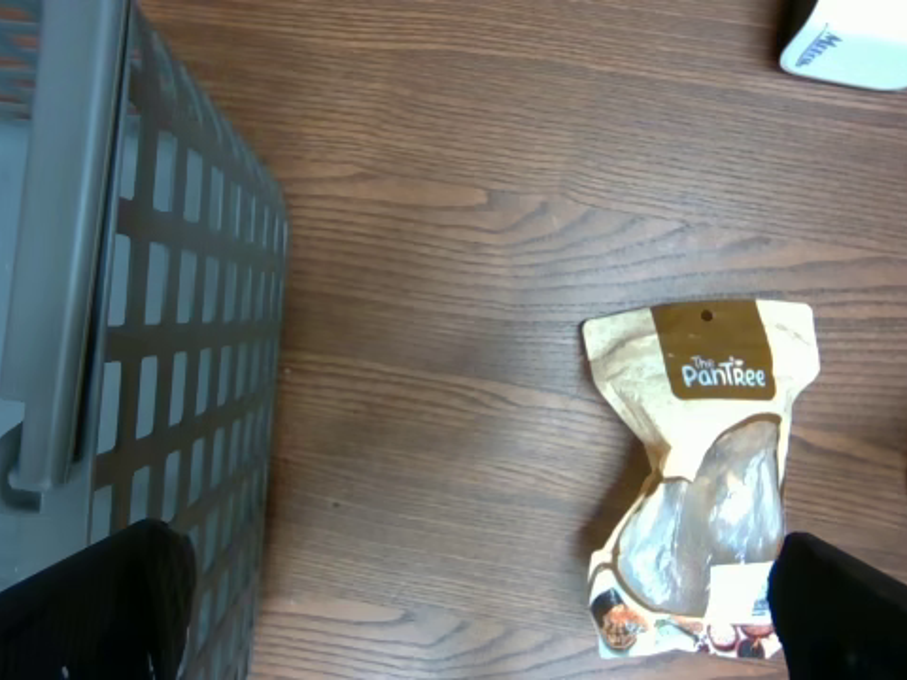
which closer to hand, the packet or the grey basket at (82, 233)	the grey basket
